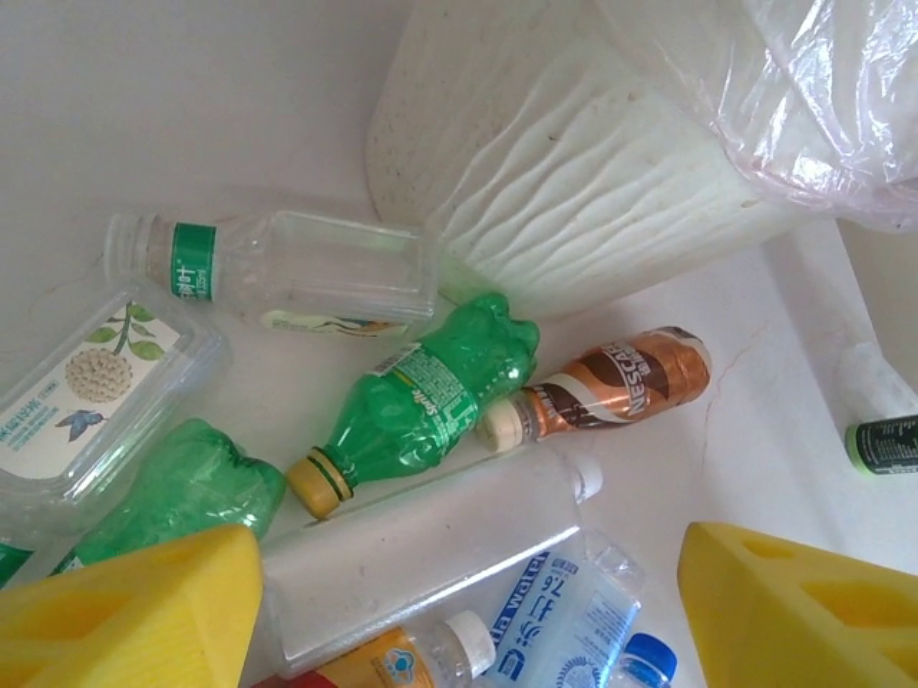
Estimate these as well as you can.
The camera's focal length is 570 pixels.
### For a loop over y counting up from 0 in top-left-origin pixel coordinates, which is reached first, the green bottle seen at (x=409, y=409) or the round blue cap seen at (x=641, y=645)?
the green bottle

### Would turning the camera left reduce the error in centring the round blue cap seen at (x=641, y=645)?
no

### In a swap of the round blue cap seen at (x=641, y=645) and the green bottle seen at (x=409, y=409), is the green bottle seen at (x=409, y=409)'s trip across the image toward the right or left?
right

